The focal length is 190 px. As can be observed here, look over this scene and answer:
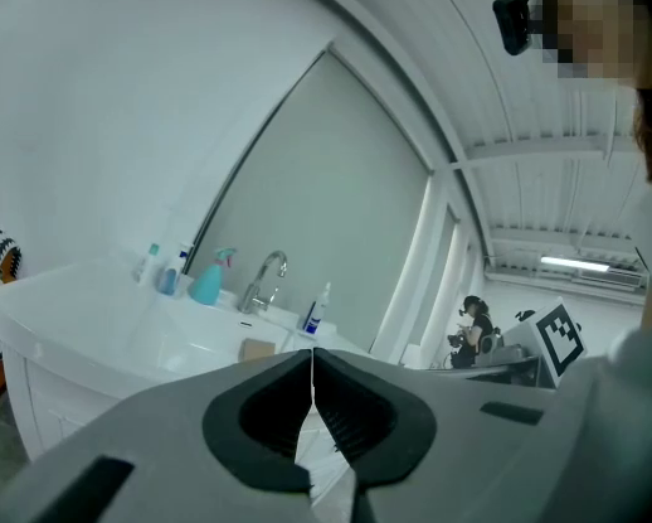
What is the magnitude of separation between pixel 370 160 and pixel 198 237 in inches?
48.96

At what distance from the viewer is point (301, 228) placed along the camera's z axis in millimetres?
1029

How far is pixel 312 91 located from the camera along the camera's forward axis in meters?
0.95

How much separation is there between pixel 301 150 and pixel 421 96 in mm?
1403

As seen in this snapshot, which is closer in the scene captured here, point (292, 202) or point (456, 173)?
point (292, 202)

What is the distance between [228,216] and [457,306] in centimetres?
304.4

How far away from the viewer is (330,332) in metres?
0.93

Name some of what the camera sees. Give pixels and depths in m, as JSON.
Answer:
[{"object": "bottle", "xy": [207, 279], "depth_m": 0.524}]

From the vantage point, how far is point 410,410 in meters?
0.06

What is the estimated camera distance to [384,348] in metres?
1.55

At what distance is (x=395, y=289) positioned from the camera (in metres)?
1.69

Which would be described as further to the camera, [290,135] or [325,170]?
[325,170]

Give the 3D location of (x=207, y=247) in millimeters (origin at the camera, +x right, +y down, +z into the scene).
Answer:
(-530, -61, 751)

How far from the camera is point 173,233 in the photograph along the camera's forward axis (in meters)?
0.53

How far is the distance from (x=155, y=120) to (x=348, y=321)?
153.5 cm

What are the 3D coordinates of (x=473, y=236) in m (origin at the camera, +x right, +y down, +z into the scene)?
(2.291, -0.369, 2.585)

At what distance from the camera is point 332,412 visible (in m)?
0.09

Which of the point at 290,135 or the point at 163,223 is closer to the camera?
the point at 163,223
